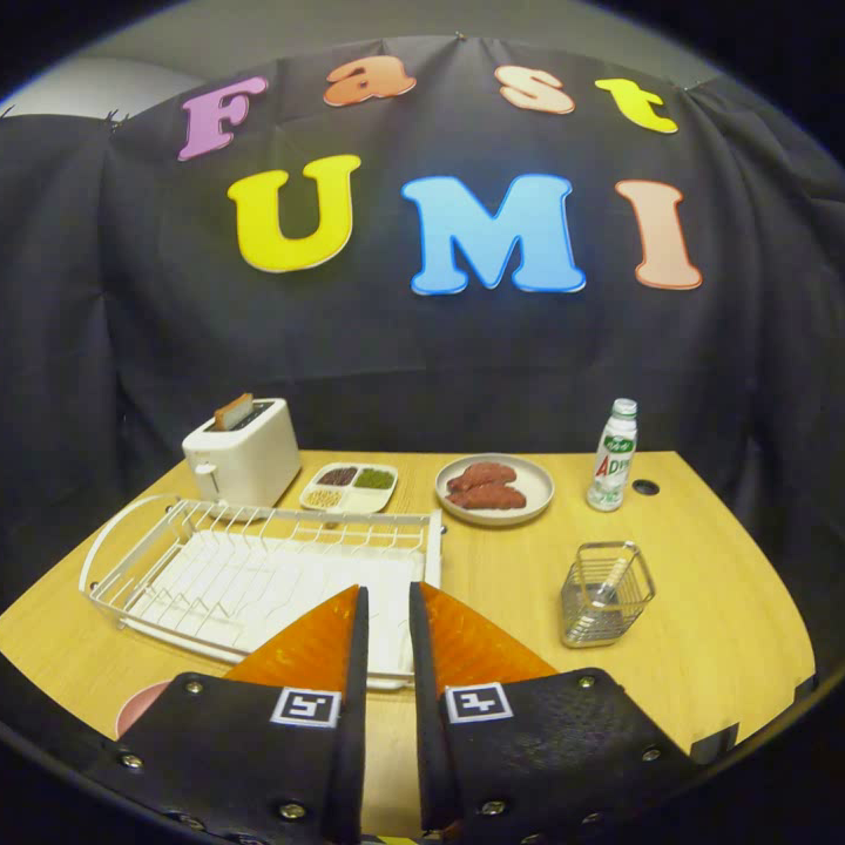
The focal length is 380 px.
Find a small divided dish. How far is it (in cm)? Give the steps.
Pixel: (350, 487)
Opposite edges: (306, 486), (395, 489)
Apparent size = sqrt((395 - 306)^2 + (489 - 486)^2) = 89 px
Real size ≈ 16.2 cm
Distance from the camera = focal length * real size / apparent size = 380 * 16.2 / 89 = 69.2 cm
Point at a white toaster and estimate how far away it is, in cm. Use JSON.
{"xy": [242, 454], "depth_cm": 56.7}
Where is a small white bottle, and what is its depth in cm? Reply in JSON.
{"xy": [614, 454], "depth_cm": 51.0}
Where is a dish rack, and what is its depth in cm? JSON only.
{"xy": [262, 575], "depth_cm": 45.5}
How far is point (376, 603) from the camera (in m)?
0.403
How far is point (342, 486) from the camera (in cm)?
67.3
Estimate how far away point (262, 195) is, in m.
0.666
